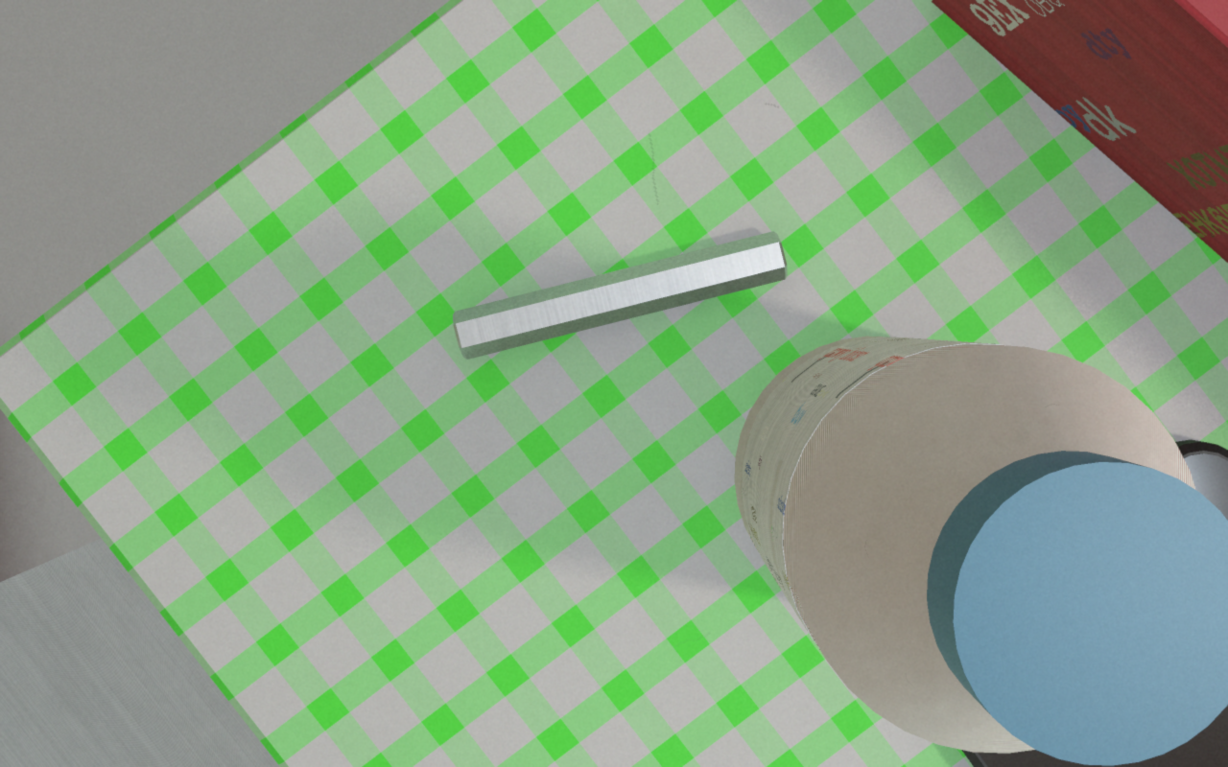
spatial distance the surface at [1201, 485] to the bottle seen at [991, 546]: 5.8 inches
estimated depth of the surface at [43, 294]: 44.3 inches
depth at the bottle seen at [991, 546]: 6.0 inches
